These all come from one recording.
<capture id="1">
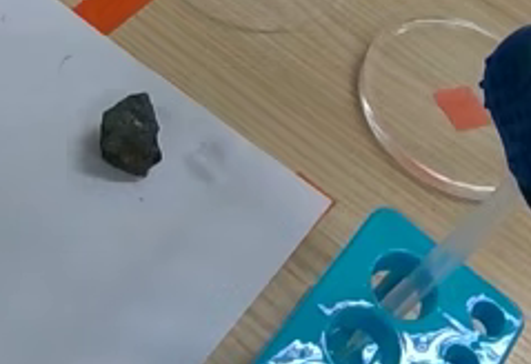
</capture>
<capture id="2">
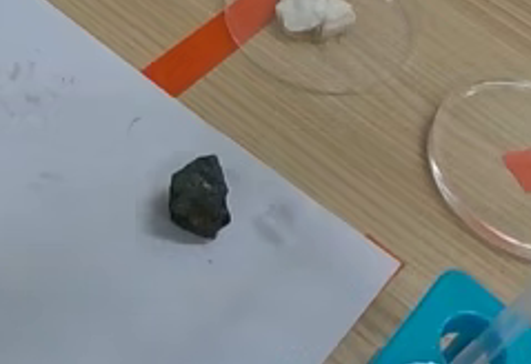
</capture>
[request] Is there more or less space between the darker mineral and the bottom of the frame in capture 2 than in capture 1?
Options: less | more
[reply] less
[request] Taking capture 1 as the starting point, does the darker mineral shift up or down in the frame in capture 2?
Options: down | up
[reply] down
